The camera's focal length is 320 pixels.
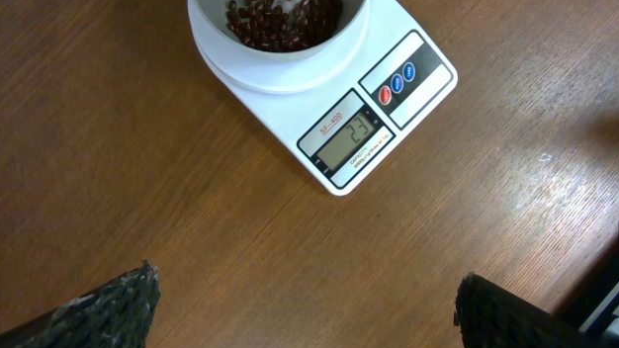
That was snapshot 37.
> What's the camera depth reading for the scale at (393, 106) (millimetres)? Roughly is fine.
275 millimeters
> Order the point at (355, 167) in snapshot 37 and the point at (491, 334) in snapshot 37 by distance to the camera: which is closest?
The point at (491, 334) in snapshot 37
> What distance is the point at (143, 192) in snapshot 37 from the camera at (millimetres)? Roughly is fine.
283 millimeters
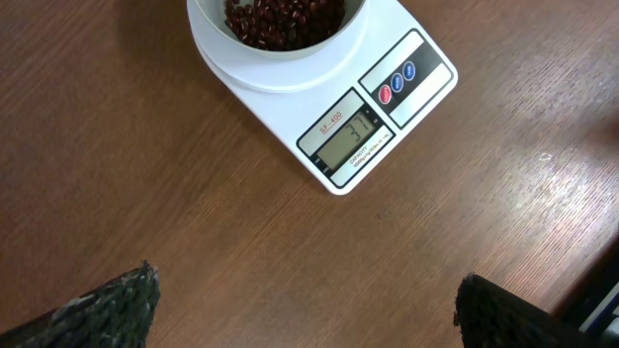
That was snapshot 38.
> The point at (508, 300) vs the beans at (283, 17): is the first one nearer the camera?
Yes
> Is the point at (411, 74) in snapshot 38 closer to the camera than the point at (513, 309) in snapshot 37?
No
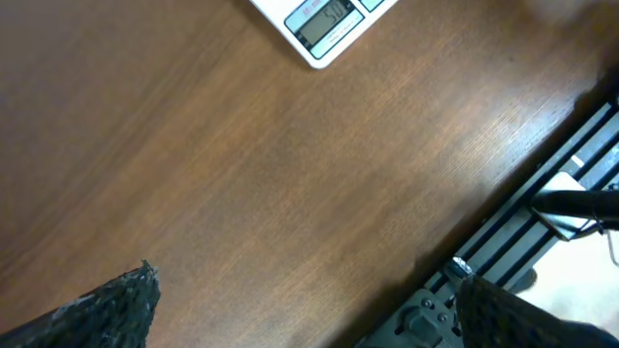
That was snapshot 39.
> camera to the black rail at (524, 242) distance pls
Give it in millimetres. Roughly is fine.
308 millimeters
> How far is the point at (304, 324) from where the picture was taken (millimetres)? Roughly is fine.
343 millimeters
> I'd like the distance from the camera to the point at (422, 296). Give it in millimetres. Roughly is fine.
305 millimeters
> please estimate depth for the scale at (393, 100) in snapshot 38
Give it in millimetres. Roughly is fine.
274 millimeters
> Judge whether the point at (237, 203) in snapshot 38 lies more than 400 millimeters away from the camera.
No
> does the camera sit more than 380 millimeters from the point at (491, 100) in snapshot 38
No
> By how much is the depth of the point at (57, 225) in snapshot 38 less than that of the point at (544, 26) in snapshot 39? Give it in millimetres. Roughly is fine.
53 millimeters
